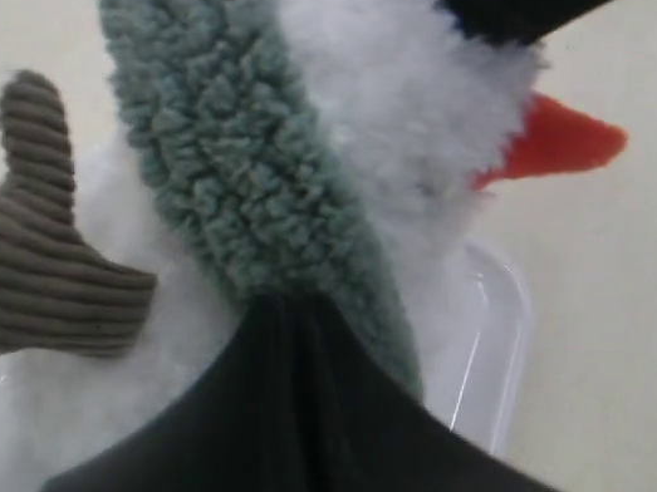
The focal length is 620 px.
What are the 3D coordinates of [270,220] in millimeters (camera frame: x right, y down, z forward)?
(-11, -5, 115)

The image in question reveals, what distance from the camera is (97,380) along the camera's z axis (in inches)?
5.74

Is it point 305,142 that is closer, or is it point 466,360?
point 305,142

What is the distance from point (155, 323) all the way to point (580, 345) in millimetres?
242

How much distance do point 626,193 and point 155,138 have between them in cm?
35.8

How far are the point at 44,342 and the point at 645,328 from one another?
0.31 m

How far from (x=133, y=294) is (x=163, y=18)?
2.24 inches

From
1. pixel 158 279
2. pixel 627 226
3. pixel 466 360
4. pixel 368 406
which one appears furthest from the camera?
pixel 627 226

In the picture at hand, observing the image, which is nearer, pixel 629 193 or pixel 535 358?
pixel 535 358

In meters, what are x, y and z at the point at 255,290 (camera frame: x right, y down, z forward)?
(-0.014, 0.009, 0.121)

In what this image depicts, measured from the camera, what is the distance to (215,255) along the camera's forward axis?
0.12 metres

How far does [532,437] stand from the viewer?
10.97 inches

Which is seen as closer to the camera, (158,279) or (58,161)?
(58,161)

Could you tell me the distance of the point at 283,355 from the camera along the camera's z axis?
93mm

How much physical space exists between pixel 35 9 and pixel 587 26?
426 mm

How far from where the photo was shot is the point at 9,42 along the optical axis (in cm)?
33.4

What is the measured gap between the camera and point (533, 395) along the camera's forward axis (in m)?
0.29

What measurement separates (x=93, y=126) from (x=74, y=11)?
97mm

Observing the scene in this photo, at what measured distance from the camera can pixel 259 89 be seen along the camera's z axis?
0.356 feet

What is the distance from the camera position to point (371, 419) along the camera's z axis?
7.5 centimetres

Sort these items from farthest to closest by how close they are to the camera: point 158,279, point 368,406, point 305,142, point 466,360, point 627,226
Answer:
1. point 627,226
2. point 466,360
3. point 158,279
4. point 305,142
5. point 368,406

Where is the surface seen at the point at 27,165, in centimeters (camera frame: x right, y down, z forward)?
(-5.3, -1.4, 10.7)

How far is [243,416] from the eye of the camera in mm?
74
